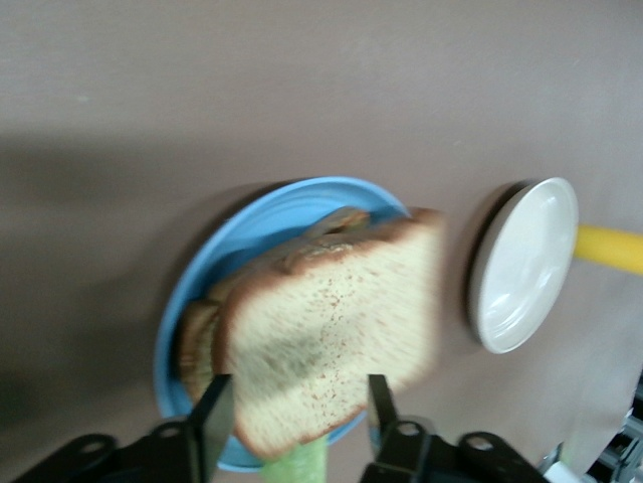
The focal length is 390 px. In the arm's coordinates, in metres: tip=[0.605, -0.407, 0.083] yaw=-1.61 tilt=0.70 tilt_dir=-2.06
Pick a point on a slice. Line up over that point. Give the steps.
Slice: at (340, 311)
Where the gripper would land: (261, 354)
Error right in the picture: about 0.048 m
Error up in the picture: about 0.006 m
Picture right, in the arm's axes = (cos(yaw), sin(yaw)) = (cos(-1.61), sin(-1.61)) = (-0.039, -0.999)
Picture up, in the arm's axes = (-sin(yaw), cos(yaw)) = (0.999, -0.039)
Move = error right * picture right + error up * picture up = 0.048 * (-0.039, -0.999) + 0.006 * (0.999, -0.039) = (0.004, -0.048) m
Target = tip + move = (0.605, -0.407) + (0.004, -0.048) = (0.609, -0.455) m
Length of the move = sqrt(0.004^2 + (-0.048)^2) = 0.048 m
Lined up already (within 0.02 m)? 0.048 >= 0.02, so no
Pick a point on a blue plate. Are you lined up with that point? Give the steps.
Blue plate: at (275, 218)
Where the gripper would land: (261, 354)
Error right in the picture: about 0.042 m
Error up in the picture: about 0.048 m
Picture right, in the arm's axes = (cos(yaw), sin(yaw)) = (cos(-1.61), sin(-1.61)) = (-0.039, -0.999)
Picture up, in the arm's axes = (-sin(yaw), cos(yaw)) = (0.999, -0.039)
Move = error right * picture right + error up * picture up = 0.042 * (-0.039, -0.999) + 0.048 * (0.999, -0.039) = (0.046, -0.044) m
Target = tip + move = (0.605, -0.407) + (0.046, -0.044) = (0.651, -0.451) m
Length of the move = sqrt(0.046^2 + (-0.044)^2) = 0.064 m
Lined up (within 0.02 m)? 0.064 >= 0.02, so no
